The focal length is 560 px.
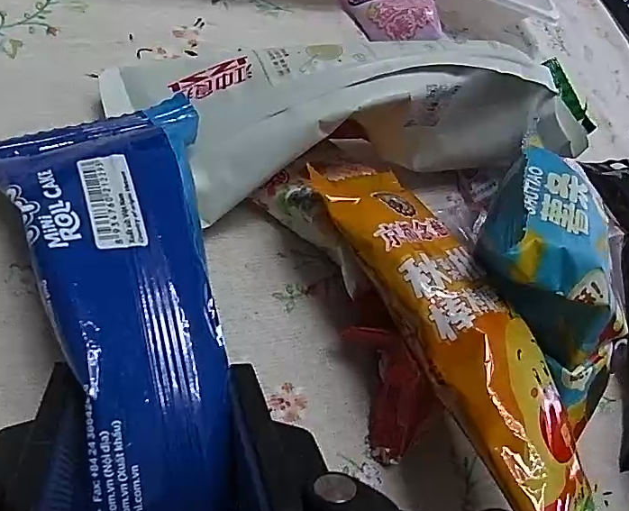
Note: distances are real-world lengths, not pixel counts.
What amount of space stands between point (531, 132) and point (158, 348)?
0.591ft

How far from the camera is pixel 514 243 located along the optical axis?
15.9cm

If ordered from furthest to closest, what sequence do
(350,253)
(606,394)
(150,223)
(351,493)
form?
(606,394) > (350,253) > (150,223) > (351,493)

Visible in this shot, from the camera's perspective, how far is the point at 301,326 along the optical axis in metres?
0.18

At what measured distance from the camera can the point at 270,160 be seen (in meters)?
0.17

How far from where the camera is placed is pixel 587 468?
0.22 m

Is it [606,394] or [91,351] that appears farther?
[606,394]

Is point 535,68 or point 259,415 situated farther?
point 535,68

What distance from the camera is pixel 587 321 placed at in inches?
6.71

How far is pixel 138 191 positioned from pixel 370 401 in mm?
109

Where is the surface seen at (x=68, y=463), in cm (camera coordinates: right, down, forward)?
(-4.1, 3.7, 8.5)

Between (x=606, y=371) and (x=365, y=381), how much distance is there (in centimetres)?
9.4

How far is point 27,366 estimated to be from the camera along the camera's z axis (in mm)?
139

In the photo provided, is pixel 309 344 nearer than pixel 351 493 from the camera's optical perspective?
No

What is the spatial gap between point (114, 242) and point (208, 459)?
0.05 metres

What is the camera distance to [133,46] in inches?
8.14

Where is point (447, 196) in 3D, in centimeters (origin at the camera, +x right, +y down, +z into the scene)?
(5.7, -2.4, 23.1)

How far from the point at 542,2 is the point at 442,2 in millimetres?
92

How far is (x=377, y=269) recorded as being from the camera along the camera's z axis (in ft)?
0.54

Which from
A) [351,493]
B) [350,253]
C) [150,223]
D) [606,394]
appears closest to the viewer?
[351,493]

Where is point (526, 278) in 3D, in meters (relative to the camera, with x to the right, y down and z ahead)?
(0.066, 0.007, 0.162)

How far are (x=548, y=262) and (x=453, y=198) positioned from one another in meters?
0.07

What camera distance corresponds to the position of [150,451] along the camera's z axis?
98 millimetres
